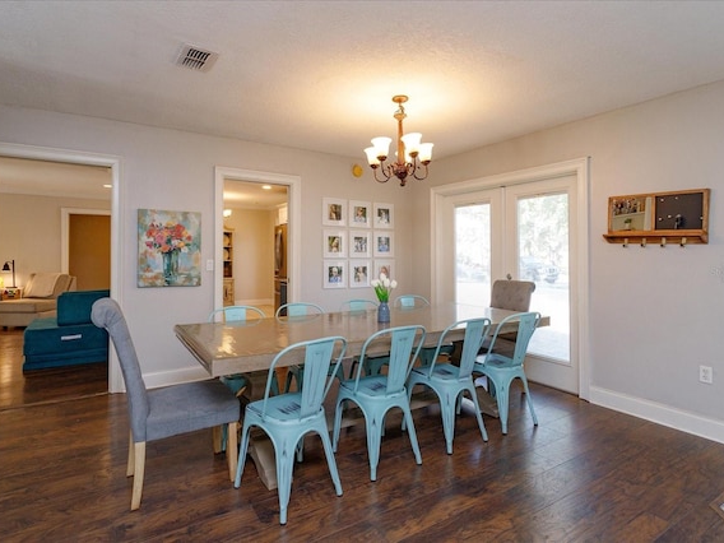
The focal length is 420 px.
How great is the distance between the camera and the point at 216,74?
2.75 metres

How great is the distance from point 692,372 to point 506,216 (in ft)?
6.89

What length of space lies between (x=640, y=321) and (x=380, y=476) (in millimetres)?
2447

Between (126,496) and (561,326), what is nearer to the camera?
(126,496)

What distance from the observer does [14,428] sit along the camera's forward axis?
2.89m

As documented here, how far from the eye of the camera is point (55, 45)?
7.72 feet

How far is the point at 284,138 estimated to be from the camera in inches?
166

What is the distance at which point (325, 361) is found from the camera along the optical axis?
201 cm

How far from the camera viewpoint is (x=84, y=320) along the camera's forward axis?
4731 millimetres

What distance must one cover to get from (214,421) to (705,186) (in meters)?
3.56

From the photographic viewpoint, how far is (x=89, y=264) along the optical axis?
8.48 m

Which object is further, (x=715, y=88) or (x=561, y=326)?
(x=561, y=326)

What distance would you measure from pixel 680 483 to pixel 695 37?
246 cm

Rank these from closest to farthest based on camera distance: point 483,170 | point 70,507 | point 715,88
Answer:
point 70,507 → point 715,88 → point 483,170

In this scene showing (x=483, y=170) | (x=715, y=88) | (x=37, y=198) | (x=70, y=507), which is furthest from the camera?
(x=37, y=198)

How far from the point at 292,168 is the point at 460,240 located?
2161 millimetres

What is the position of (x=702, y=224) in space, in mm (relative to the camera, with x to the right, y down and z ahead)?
(2368, -324, 2957)

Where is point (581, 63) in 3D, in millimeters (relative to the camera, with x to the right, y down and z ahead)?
(1381, -1311, 2653)

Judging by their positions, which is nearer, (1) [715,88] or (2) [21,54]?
(2) [21,54]

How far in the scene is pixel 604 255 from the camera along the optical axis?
3571 millimetres

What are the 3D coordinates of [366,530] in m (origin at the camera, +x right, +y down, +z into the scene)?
(0.02, 1.17, 1.87)

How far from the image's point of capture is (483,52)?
249 cm

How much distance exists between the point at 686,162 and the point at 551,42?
1530 mm
